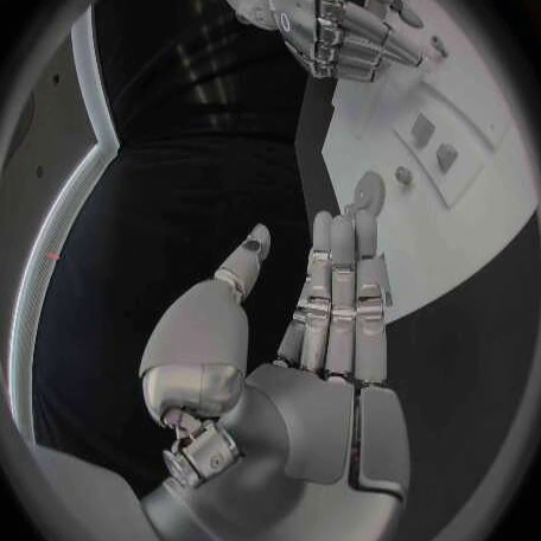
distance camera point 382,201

around 17.9 centimeters

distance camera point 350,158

around 25.3 centimeters

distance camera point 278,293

around 80.4 centimeters

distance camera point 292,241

around 91.4 centimeters

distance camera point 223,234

around 86.8 centimeters

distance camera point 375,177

around 18.2 centimeters

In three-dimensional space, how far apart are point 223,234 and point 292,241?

around 38.8 centimeters

